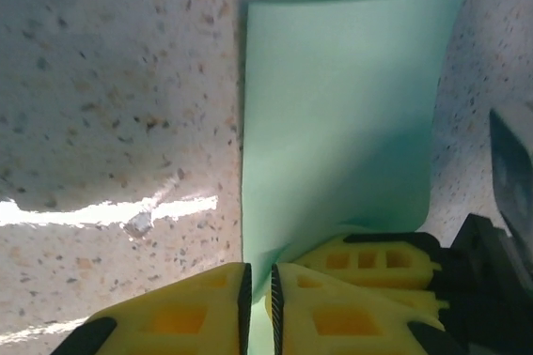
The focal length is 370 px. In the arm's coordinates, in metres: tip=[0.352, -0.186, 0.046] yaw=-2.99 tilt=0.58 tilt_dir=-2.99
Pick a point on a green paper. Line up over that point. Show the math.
Green paper: at (343, 72)
Spot straight below the gripper: (202, 207)
Gap right in the image ≈ 0.057 m
Gap up in the image ≈ 0.037 m
Image right, in the arm's axes = (cos(yaw), sin(yaw)) = (cos(-2.99), sin(-2.99)) = (-0.989, -0.151)
Image up, in the arm's axes = (-sin(yaw), cos(yaw)) = (0.151, -0.989)
Move = gap right × image right + gap up × image up = 0.057 × (-0.989, -0.151) + 0.037 × (0.151, -0.989) = (-0.051, -0.045) m
Target = tip + move = (0.352, -0.186) + (-0.051, -0.045) = (0.301, -0.231) m
Distance to move = √((-0.051)² + (-0.045)²) = 0.068 m
Lined up before the move (within 0.02 m)? 0.068 ≥ 0.02, so no
